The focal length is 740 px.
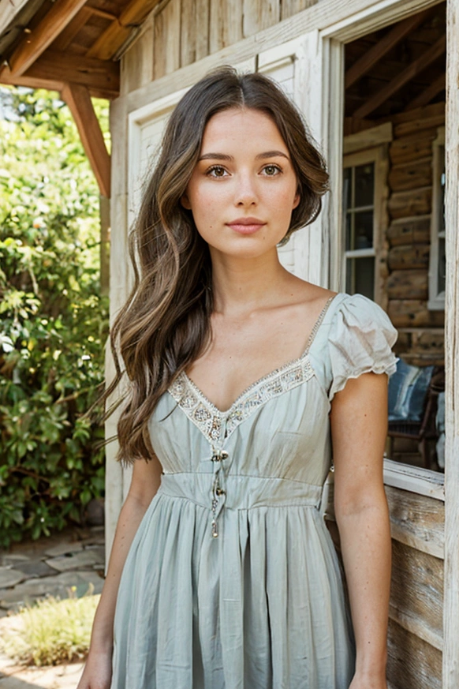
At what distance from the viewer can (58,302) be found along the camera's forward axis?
6.58 metres

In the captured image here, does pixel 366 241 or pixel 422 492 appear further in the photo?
pixel 366 241

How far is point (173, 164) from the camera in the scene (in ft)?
5.37

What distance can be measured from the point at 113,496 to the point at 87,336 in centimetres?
223

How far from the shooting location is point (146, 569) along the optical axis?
5.57 feet

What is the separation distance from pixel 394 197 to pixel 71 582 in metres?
4.12

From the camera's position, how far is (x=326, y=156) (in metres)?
2.87

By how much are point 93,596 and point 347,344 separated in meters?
3.86

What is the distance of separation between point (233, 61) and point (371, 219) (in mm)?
3594

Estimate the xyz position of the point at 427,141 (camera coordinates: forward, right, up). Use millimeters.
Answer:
(6147, 1638, 1674)

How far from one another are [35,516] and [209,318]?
5170 mm

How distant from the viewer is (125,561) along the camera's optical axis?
1864 millimetres

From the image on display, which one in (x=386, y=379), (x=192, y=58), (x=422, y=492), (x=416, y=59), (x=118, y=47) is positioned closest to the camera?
(x=386, y=379)

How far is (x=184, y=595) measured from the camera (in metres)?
1.60

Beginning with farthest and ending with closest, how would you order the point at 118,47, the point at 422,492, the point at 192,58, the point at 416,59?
the point at 416,59
the point at 118,47
the point at 192,58
the point at 422,492

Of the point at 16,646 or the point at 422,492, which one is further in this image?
the point at 16,646

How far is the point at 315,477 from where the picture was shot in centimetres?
161

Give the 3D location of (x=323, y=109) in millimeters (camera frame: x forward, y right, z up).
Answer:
(2858, 362, 903)

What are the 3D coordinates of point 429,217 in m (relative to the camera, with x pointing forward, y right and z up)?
(6.21, 1.67, 1.06)

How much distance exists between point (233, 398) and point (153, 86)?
2971 millimetres

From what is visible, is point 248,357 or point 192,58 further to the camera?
point 192,58

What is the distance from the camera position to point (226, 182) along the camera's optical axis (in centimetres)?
158

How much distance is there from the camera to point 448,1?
1.49m
